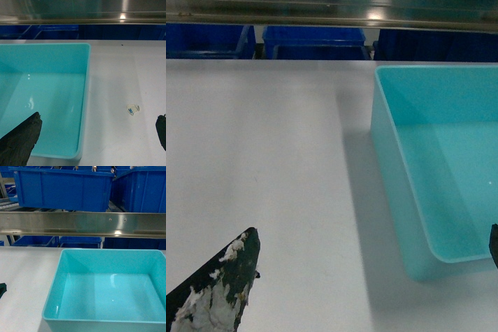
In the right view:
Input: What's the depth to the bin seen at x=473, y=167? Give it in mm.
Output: Roughly 379 mm
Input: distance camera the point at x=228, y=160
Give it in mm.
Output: Roughly 376 mm
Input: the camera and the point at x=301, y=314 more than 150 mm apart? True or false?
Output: True
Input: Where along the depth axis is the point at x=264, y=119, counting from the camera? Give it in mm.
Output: Roughly 423 mm
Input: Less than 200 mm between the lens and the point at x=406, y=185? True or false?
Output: False
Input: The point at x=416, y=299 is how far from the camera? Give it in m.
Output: Roughly 0.275 m
